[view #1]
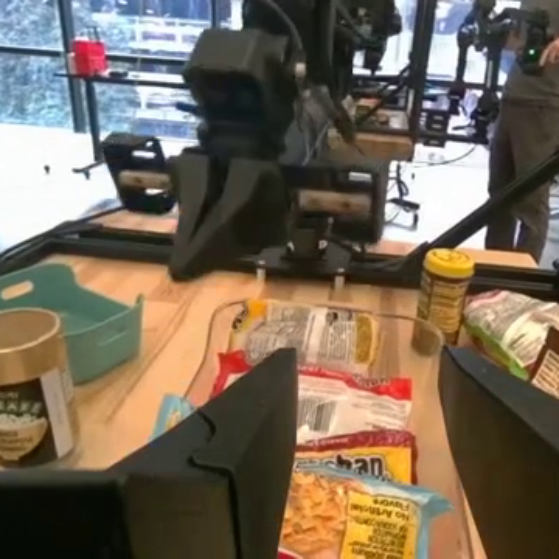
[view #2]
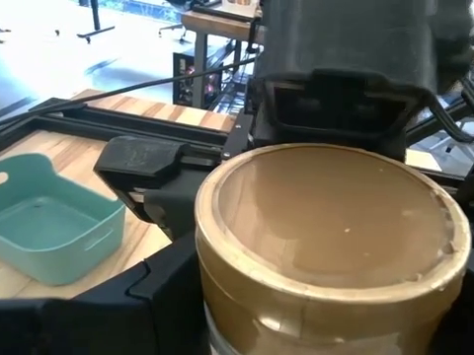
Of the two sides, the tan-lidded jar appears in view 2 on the right.
